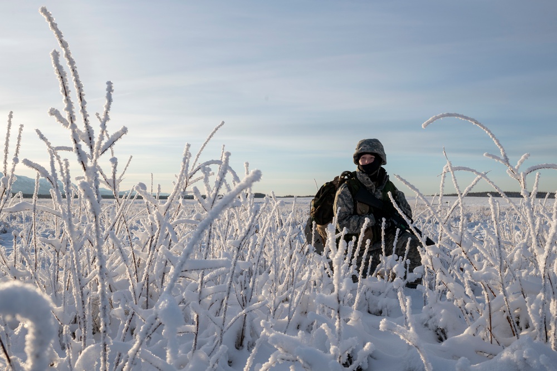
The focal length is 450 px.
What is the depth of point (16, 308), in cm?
104.1
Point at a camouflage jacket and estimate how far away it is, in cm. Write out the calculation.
Pixel: (362, 211)
Edge pixels: (336, 216), (396, 188)
Size in the image = √((396 - 336)² + (216 - 188)²) = 66 px
Physical size ≈ 53.3 cm
Distance = focal length × physical size / size in the image = 450 × 53.3 / 66 = 363.4 cm
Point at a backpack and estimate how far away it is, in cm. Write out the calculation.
Pixel: (328, 197)
Edge pixels: (311, 221), (353, 171)
Size in the image = √((353 - 311)² + (221 - 171)²) = 65 px
Physical size ≈ 53.9 cm
Distance = focal length × physical size / size in the image = 450 × 53.9 / 65 = 373.2 cm
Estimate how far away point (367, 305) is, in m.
2.378
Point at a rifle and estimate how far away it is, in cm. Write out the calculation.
Pixel: (388, 213)
Edge pixels: (357, 191), (434, 244)
Size in the image = √((434 - 357)² + (244 - 191)²) = 93 px
Physical size ≈ 74.1 cm
Distance = focal length × physical size / size in the image = 450 × 74.1 / 93 = 358.5 cm
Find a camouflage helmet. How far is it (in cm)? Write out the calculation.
Pixel: (370, 149)
Edge pixels: (356, 148), (384, 150)
Size in the image = √((384 - 356)² + (150 - 148)²) = 28 px
Physical size ≈ 23.8 cm
Distance = focal length × physical size / size in the image = 450 × 23.8 / 28 = 382.5 cm
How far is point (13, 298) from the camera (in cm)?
104.6
